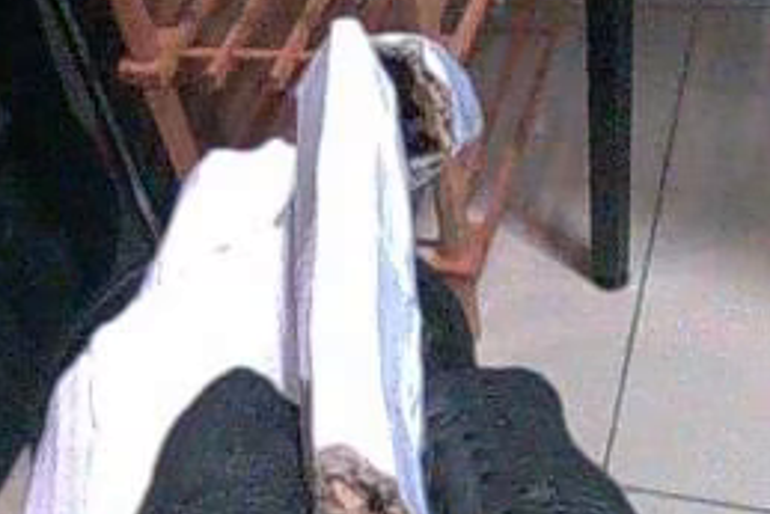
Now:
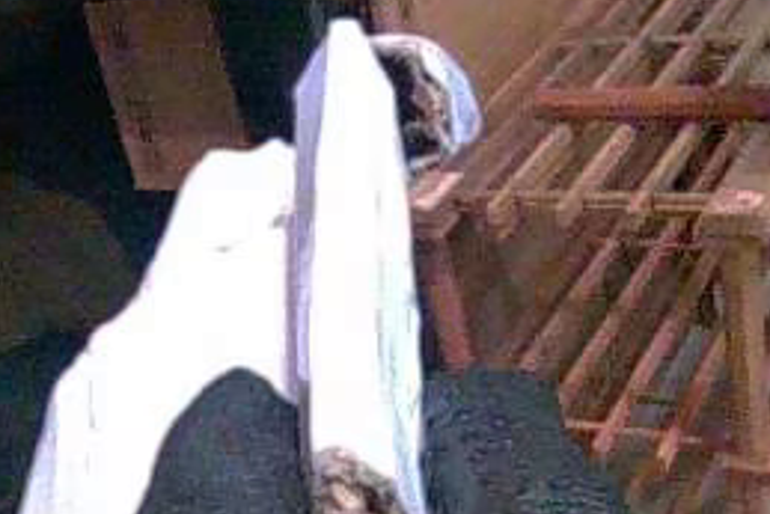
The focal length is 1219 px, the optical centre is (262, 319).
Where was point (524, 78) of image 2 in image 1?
out of view
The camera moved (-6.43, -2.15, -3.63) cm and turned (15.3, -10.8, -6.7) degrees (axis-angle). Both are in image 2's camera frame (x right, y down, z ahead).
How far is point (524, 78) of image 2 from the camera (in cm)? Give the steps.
Match in image 1: out of view, so can't triangulate
Depth by eye ≈ 95.9 cm
